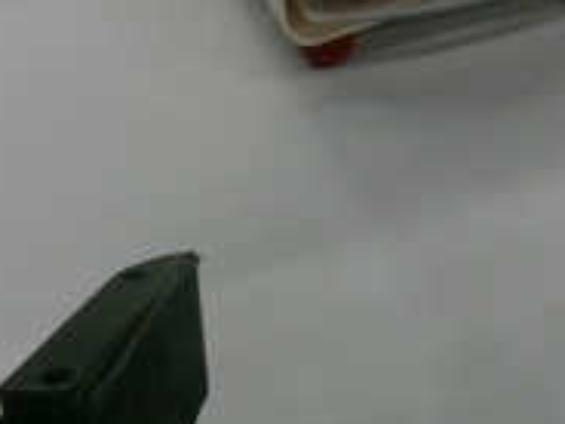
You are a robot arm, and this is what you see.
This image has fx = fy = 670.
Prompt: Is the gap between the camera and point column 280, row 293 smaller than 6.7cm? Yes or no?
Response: no

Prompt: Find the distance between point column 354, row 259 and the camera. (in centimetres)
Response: Point column 354, row 259 sits about 15.3cm away.

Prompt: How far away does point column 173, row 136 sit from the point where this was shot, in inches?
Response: Roughly 7.4in.

